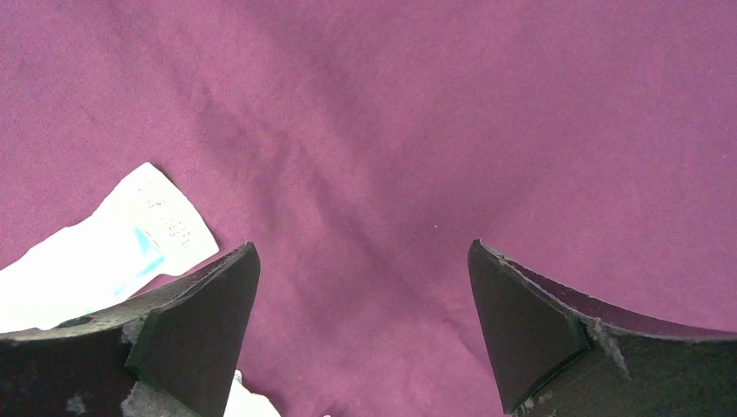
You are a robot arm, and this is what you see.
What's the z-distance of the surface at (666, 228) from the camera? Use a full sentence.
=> From where the picture was taken, the surface at (666, 228) is about 264 millimetres away.
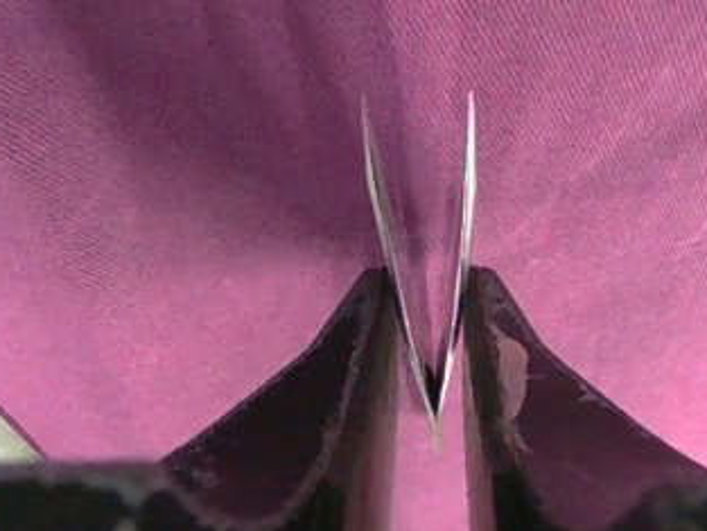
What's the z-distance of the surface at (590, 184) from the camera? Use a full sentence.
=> From where the picture was taken, the surface at (590, 184) is about 146 millimetres away.
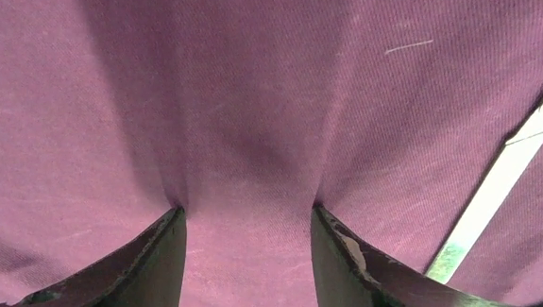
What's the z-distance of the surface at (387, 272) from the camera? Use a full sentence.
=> From where the picture was taken, the surface at (387, 272) is about 87 millimetres away.
